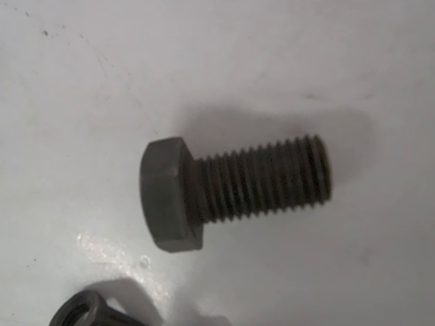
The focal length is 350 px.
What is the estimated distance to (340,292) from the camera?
92mm

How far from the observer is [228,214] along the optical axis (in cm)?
8.0

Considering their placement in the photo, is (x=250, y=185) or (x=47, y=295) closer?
(x=250, y=185)

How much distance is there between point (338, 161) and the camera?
0.088 meters

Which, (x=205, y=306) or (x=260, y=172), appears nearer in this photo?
(x=260, y=172)

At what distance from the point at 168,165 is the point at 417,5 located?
0.059 m

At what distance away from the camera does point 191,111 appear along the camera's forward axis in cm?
9.5

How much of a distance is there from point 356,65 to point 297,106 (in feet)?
0.046

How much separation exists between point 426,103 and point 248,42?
40 mm

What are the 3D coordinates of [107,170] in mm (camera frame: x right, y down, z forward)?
(-34, 2, 103)

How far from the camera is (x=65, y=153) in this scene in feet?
0.347

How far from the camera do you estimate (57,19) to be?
101 mm

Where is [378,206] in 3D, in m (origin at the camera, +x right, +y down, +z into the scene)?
(0.036, 0.010, 0.088)

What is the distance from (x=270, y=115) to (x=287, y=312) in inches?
1.93

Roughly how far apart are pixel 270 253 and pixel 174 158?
37 mm

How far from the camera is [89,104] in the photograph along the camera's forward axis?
10.2cm

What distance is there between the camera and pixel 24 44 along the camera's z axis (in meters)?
0.105

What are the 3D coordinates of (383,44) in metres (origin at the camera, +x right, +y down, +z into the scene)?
(0.034, -0.023, 0.084)

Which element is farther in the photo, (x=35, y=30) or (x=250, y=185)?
(x=35, y=30)

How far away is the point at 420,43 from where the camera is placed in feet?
0.271
